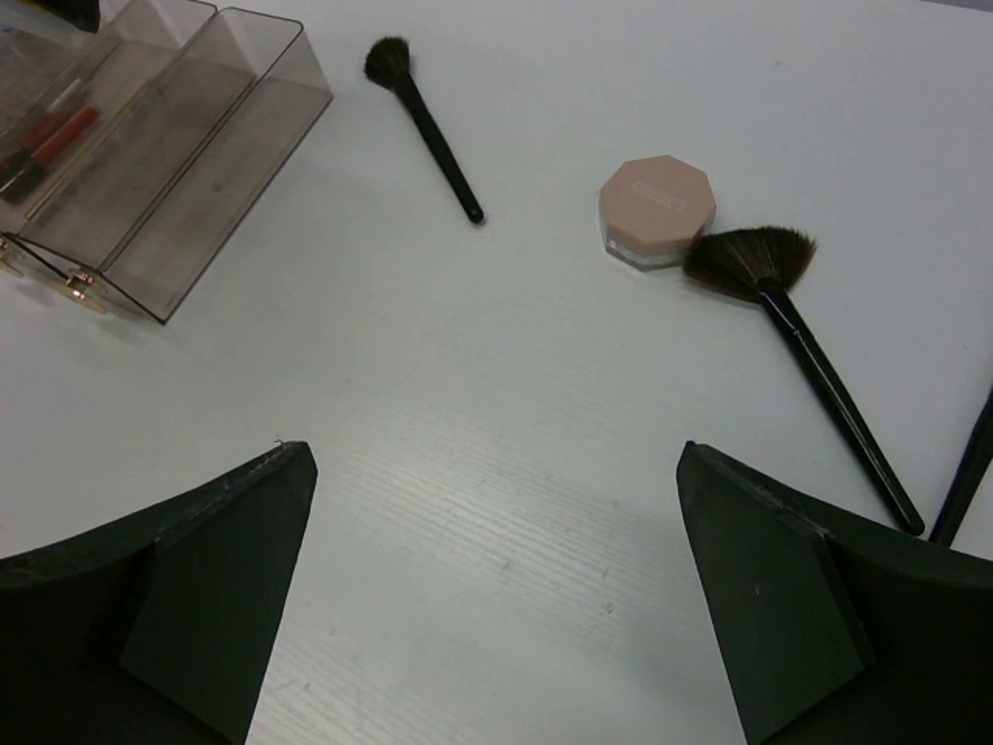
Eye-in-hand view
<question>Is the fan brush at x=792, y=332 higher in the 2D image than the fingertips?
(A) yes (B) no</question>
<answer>(A) yes</answer>
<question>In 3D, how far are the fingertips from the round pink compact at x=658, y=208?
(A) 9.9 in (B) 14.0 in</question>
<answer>(A) 9.9 in</answer>
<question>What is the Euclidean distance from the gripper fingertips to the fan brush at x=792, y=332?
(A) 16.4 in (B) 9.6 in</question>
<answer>(B) 9.6 in</answer>
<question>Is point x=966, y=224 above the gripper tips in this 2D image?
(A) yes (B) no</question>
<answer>(A) yes</answer>
